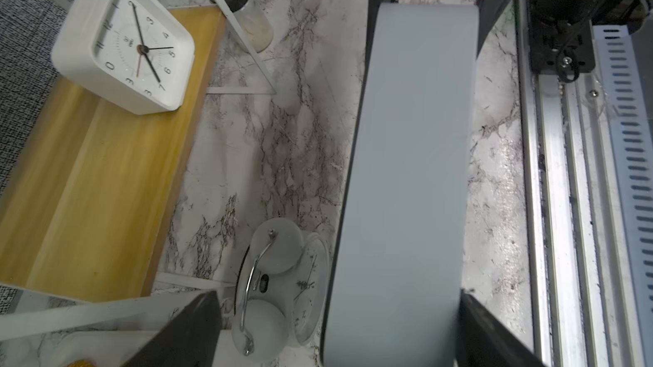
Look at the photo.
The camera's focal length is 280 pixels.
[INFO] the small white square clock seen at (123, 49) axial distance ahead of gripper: 16.7cm.
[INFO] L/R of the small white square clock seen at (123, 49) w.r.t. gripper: Left.
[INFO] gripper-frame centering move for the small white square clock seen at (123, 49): Left by 16.2cm, up by 5.4cm.
